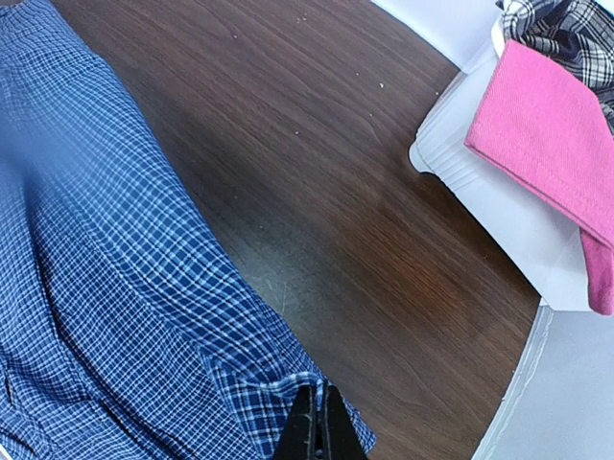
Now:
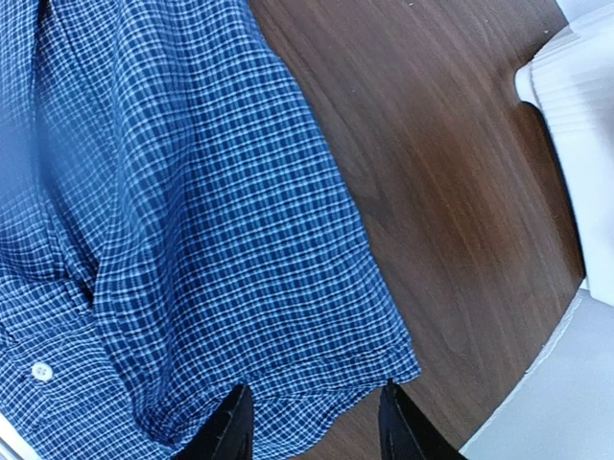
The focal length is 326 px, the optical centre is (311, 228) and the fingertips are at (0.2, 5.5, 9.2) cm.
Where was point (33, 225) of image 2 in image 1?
[59, 366]
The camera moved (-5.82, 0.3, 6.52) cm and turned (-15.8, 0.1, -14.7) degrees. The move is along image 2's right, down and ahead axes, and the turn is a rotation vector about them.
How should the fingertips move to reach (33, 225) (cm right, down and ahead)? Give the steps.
In image 1: (59, 366)
Lens distortion: too large to triangulate
Depth by eye ~ 12.9 cm
Right of the camera ~ -14.8 cm
Down from the camera ~ -0.1 cm
Offset = (right, down, depth) - fingertips = (-14.8, -0.1, 12.9) - (0.2, 5.5, 9.2) = (-15.0, -5.6, 3.7) cm
If I closed now, would that point be between the fingertips? no
